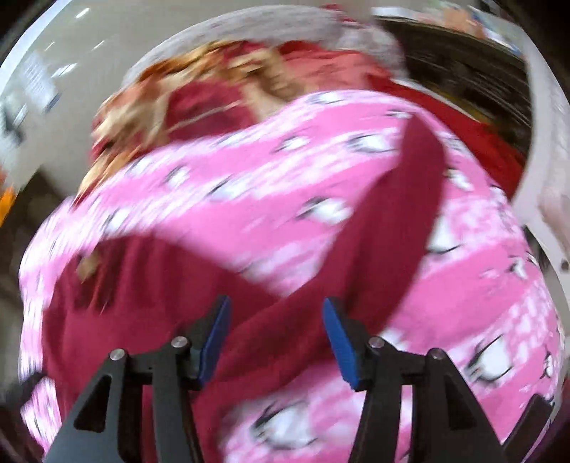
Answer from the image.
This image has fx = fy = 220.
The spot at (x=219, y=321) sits 0.090 m from the camera.
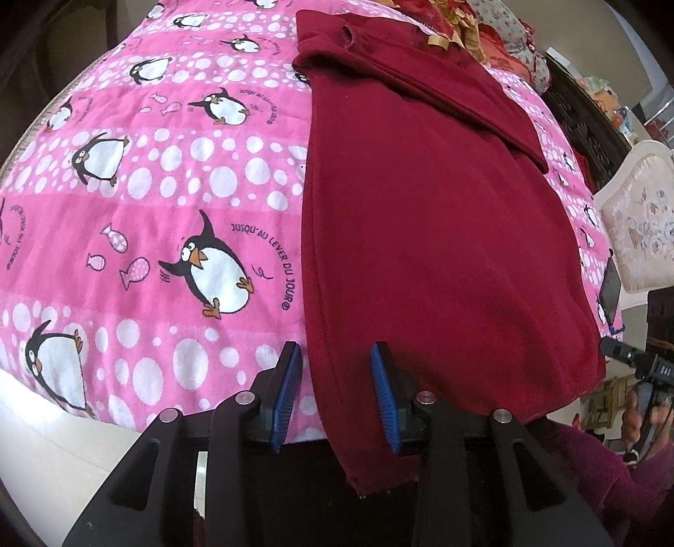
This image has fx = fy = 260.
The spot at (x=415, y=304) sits 0.140 m from the camera.
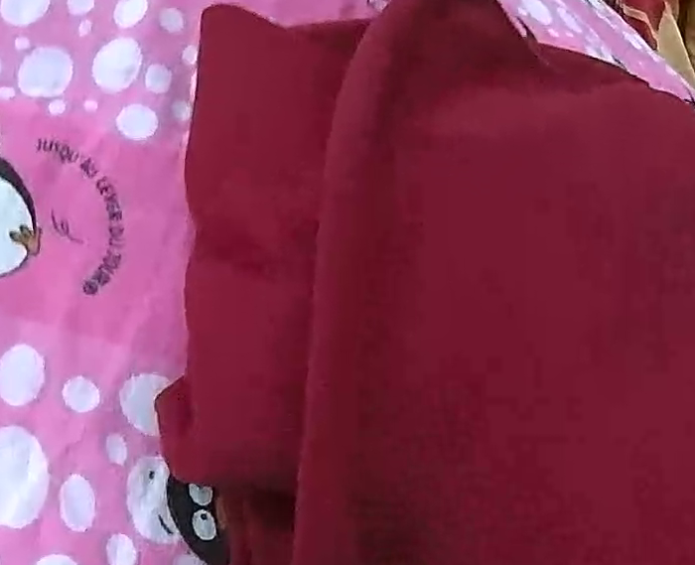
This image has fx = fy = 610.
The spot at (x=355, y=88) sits 0.160 m from the camera.
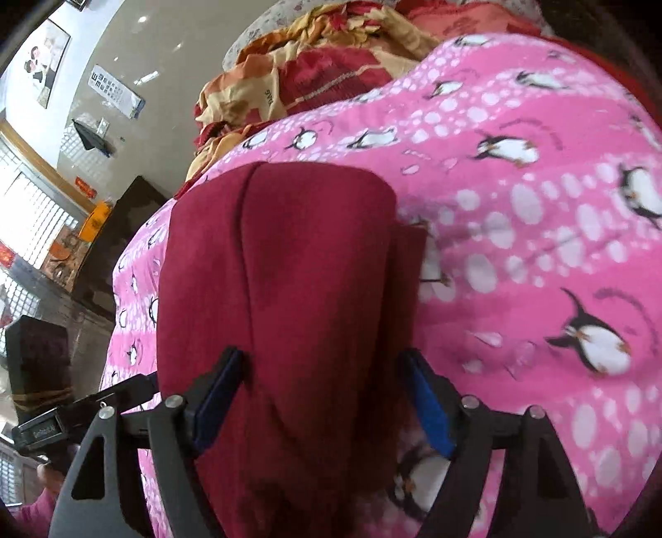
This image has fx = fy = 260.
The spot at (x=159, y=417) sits 0.061 m from the camera.
